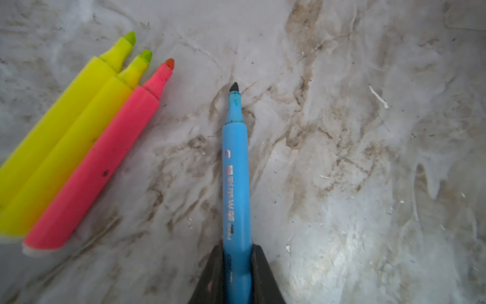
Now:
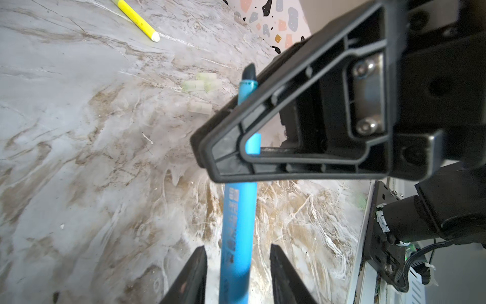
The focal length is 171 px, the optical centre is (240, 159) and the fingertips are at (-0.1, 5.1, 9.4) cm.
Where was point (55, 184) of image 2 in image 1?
[270, 180]
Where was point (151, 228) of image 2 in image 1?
[402, 275]
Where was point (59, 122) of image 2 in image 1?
[256, 71]
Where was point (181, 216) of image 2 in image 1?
[449, 262]
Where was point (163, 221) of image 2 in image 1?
[418, 265]
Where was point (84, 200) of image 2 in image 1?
[306, 210]
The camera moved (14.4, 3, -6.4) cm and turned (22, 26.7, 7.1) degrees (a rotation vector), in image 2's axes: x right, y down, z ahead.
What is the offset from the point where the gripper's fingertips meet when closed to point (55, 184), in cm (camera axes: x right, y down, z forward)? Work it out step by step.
Match in image 1: (270, 180)
Lens distortion: small
Corrected for the turn = (270, 180) rotated by (-22, -26.7, -7.1) degrees = (194, 257)
Disparity in x = 194 - 55 = 139 px
Pixels from centre = 194 - 240 = -46 px
Depth = (focal length * move right - pixels from centre * move ahead) / disparity = (171 * 14.4 - (-46) * (-6.4)) / 139 = (2462.4 - 294.4) / 139 = 2168 / 139 = 15.6 cm
Right of the camera: about -16.8 cm
Down from the camera: about 2.1 cm
Offset = (right, down, depth) - fingertips = (-16.8, 2.1, 15.6) - (-0.1, 5.1, 9.4) = (-16.7, -3.0, 6.2) cm
Between the fingers? no
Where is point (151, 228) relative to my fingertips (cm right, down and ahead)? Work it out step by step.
Match in image 1: (402, 275)
Lens distortion: small
Corrected for the turn = (402, 275) rotated by (-22, -26.7, -7.1) degrees = (333, 322)
Disparity in x = 333 - 151 = 182 px
Pixels from centre = 333 - 240 = 93 px
Depth = (focal length * move right - pixels from centre * move ahead) / disparity = (171 * 14.4 - 93 * (-6.4)) / 182 = (2462.4 - (-595.2)) / 182 = 3057.6 / 182 = 16.8 cm
Right of the camera: about -8.7 cm
Down from the camera: about 6.3 cm
Offset = (right, down, depth) - fingertips = (-8.7, 6.3, 16.8) - (-0.1, 5.1, 9.4) = (-8.6, 1.2, 7.4) cm
Between the fingers? no
